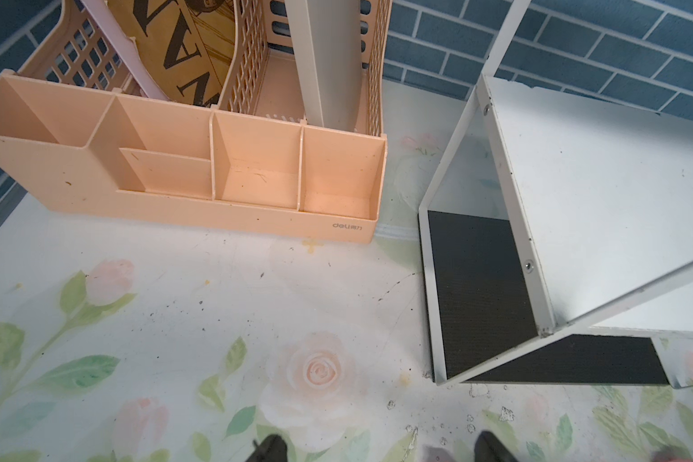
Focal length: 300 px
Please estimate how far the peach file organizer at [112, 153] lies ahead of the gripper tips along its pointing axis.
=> About 20.8 centimeters.
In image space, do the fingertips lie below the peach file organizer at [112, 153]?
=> Yes.
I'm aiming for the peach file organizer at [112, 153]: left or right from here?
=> From what I can see, left.
